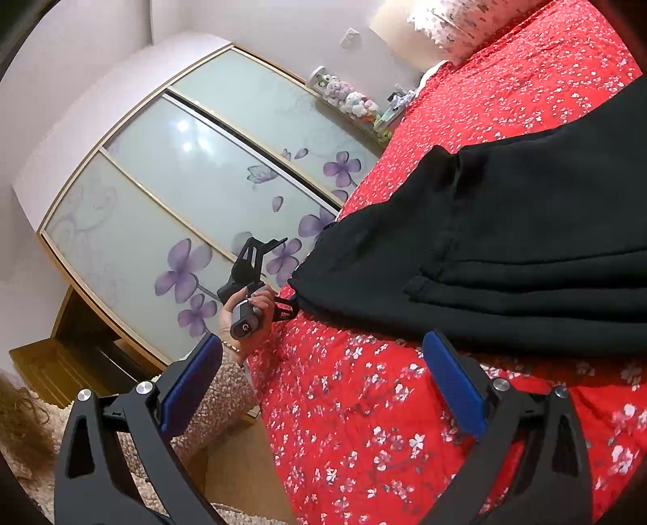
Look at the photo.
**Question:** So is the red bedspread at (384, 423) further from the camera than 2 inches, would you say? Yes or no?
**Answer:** yes

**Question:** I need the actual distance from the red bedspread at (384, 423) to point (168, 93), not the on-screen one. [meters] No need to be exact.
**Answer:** 2.45 meters

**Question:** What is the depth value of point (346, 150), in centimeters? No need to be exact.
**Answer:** 196 centimeters

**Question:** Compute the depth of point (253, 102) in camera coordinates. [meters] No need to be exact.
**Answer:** 1.72 meters

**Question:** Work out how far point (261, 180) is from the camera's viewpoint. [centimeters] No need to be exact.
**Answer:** 168 centimeters

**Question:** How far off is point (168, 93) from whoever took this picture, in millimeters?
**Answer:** 1450 millimeters

